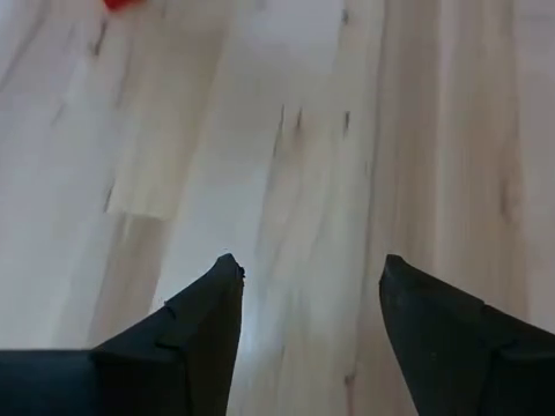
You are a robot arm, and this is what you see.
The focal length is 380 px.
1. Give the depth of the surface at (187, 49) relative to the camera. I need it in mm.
Around 228mm
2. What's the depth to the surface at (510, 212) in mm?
Around 185mm
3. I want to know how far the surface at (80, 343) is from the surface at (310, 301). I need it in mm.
Around 109mm
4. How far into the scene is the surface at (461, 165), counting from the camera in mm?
Around 194mm
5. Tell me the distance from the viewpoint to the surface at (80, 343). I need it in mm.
Around 172mm
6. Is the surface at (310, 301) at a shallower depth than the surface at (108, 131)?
Yep
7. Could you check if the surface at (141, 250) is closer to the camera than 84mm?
Nope
